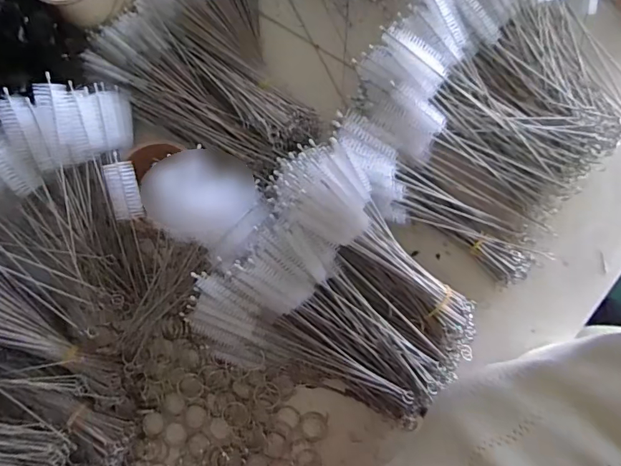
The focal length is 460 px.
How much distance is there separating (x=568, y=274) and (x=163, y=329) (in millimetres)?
393

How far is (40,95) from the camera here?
0.387m

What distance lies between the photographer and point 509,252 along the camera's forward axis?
0.422m

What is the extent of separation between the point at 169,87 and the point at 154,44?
0.044 m

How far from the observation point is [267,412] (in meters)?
0.444

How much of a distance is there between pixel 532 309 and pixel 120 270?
394 mm

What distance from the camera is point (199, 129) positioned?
443 mm

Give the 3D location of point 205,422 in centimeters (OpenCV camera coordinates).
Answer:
(-10.2, 18.3, 44.9)

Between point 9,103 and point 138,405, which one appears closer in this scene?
point 9,103

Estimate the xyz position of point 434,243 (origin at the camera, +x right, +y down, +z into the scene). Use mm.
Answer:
(120, 10, 448)

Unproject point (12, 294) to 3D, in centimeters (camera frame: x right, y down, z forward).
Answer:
(-27.2, 5.7, 42.4)

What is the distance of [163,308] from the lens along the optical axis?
0.457m

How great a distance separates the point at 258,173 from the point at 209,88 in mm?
96

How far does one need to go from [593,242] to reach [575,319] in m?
0.075

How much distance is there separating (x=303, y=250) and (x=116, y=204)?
0.176 meters

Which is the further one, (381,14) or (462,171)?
(381,14)

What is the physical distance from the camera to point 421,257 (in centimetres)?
45.1

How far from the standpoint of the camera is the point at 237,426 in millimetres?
444

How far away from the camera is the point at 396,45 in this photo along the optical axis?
1.177 ft

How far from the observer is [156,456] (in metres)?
0.452
